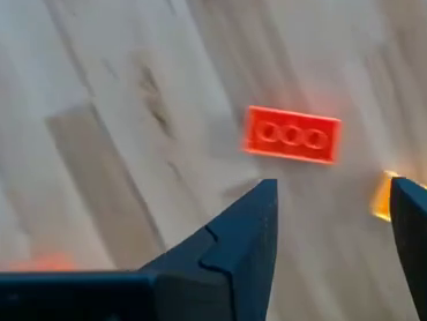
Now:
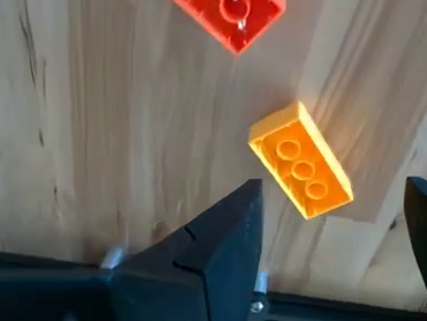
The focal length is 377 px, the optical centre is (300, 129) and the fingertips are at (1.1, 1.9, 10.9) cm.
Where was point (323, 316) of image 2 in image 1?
out of view
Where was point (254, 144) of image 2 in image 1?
[380, 213]
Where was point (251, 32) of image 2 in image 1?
[330, 145]
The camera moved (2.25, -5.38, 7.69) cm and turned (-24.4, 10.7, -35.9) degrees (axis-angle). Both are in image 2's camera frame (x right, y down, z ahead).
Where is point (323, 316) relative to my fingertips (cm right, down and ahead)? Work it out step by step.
Same point in image 1: out of view, so can't triangulate
Depth by eye: about 29.5 cm
Right of the camera: about 1.8 cm
Down from the camera: about 14.8 cm
Offset = (right, down, depth) - fingertips = (1.8, 14.8, 29.5) - (1.1, 1.9, 10.9) = (0.7, 12.9, 18.6) cm
Between the fingers? no
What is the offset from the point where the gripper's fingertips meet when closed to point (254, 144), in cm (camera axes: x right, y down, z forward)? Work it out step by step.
Same point in image 1: (380, 213)
Lens distortion: small
With the camera's turn undone = (380, 213) rotated by (24.4, -10.7, 35.9) degrees = (298, 69)
Parallax in y = 69 - 144 = -75 px
Pixels from centre = 69 - 129 = -60 px
Depth = (focal length * move down - pixels from centre * move ahead) / parallax = (377 * (-5.38) - (-60) * 7.69) / (-75) = (-2028.26 - (-461.4)) / (-75) = -1566.86 / (-75) = 20.9 cm
Right of the camera = (x - centre x) * depth / focal length = (254 - 300) * 20.9 / 377 = -2.6 cm
Down from the camera = (y - centre y) * depth / focal length = (144 - 129) * 20.9 / 377 = 0.8 cm
Offset = (right, down, depth) - fingertips = (-2.6, 0.8, 20.9) - (1.1, 1.9, 10.9) = (-3.7, -1.1, 10.0) cm
Between the fingers? no
